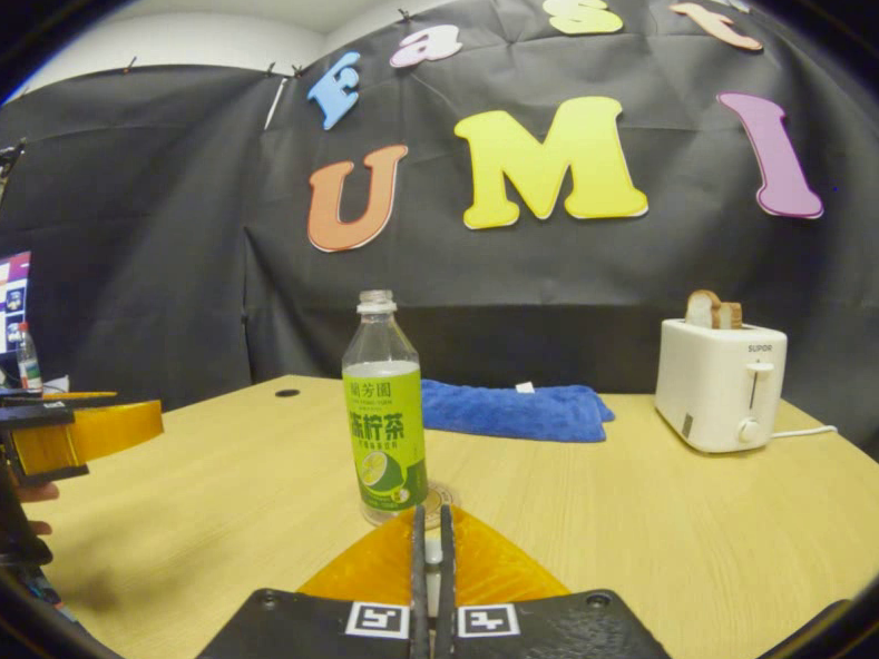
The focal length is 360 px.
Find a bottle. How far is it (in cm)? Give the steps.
Location: (378, 362)
Endpoints: (347, 409), (420, 403)
Size in the image = √((420 − 347)² + (409 − 403)²) = 73 px
Real size ≈ 5.4 cm
Distance from the camera = focal length × real size ÷ size in the image = 360 × 5.4 ÷ 73 = 26.6 cm
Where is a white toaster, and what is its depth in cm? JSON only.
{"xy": [720, 364], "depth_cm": 30.3}
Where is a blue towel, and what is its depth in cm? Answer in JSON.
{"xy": [556, 414], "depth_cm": 51.0}
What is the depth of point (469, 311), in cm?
69.2
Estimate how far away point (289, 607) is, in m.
0.061
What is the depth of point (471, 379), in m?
0.727
